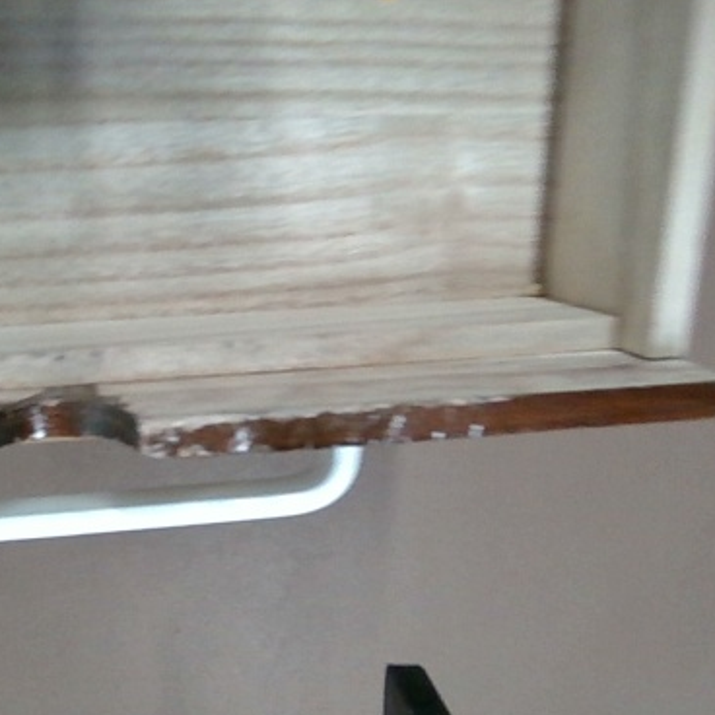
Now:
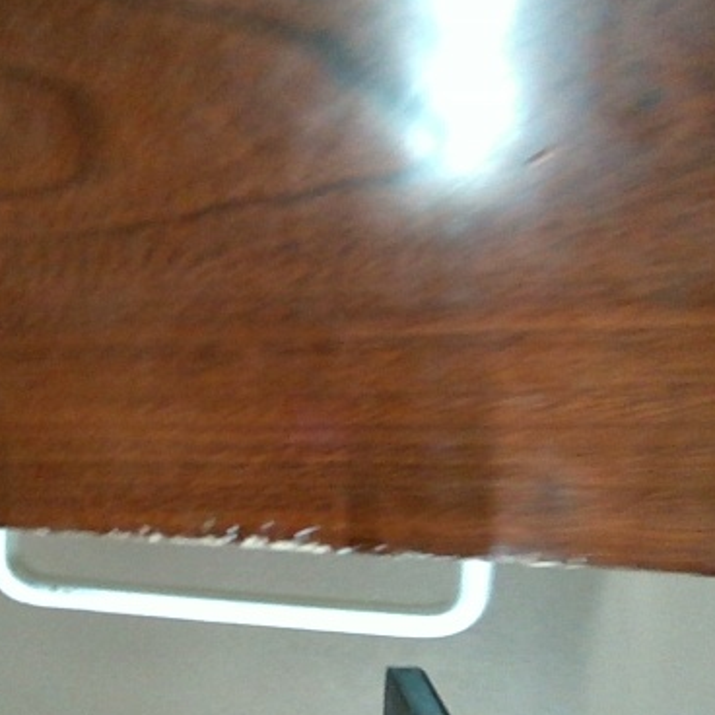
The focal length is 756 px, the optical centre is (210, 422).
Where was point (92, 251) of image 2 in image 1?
out of view
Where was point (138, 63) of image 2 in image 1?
out of view
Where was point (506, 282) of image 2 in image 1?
out of view
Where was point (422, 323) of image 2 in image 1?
out of view
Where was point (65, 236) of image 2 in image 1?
out of view
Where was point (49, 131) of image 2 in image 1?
out of view
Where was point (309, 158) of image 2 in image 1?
out of view
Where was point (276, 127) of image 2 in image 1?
out of view
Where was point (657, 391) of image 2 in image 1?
out of view
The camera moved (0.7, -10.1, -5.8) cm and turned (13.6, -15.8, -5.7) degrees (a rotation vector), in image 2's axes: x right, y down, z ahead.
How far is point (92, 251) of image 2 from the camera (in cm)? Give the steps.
Same point in image 1: out of view, so can't triangulate
Depth by eye ≈ 19.5 cm
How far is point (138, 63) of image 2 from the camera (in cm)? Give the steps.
Same point in image 1: out of view, so can't triangulate
Depth by eye ≈ 19.2 cm
